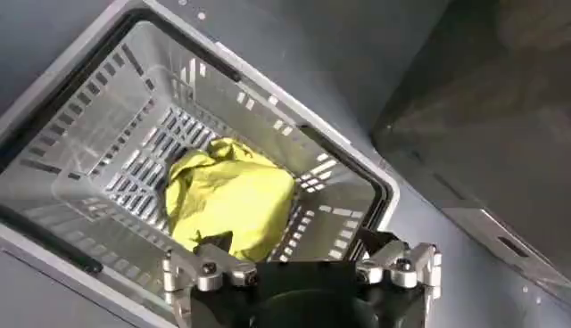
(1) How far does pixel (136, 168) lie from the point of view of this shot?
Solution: Maybe 45.1cm.
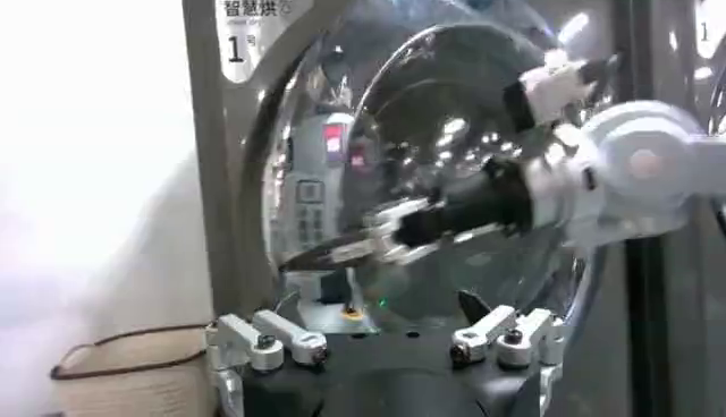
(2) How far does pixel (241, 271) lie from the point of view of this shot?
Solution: Maybe 47.5cm.
